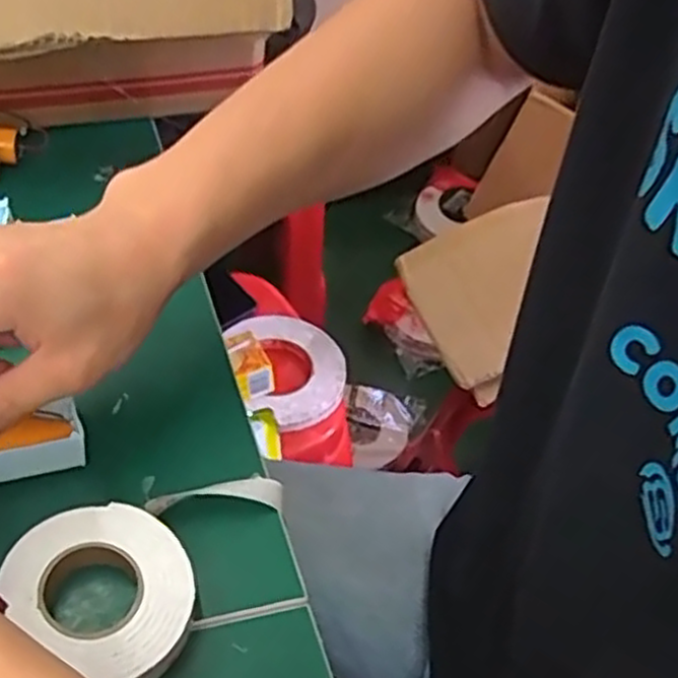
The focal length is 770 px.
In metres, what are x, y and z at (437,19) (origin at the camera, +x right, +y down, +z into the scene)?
(0.043, -0.151, 0.437)

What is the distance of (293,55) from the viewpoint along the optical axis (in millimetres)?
424

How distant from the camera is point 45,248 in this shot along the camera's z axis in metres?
0.318

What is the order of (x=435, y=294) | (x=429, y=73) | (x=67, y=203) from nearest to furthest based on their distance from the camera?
(x=429, y=73) < (x=67, y=203) < (x=435, y=294)

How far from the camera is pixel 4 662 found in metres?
0.197

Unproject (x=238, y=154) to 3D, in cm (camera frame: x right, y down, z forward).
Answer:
(-5.1, -8.3, 39.0)

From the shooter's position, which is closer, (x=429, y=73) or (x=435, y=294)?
(x=429, y=73)

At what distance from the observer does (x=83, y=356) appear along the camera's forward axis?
12.86 inches

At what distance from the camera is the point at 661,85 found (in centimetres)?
30.1

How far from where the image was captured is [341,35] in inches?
16.83

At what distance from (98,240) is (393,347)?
1.156 m

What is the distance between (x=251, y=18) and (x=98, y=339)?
239mm

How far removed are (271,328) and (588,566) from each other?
57.2cm

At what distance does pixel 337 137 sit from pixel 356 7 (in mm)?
69

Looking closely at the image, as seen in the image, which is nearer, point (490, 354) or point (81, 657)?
point (81, 657)

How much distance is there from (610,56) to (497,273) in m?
0.548

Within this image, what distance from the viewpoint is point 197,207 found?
37.3cm

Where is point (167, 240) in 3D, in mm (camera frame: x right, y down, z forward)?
(-80, -43, 361)

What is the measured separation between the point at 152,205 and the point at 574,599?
256mm

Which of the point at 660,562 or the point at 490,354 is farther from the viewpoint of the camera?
the point at 490,354

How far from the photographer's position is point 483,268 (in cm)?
87.9

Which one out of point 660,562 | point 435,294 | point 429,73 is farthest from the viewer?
point 435,294

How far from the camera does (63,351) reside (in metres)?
0.323
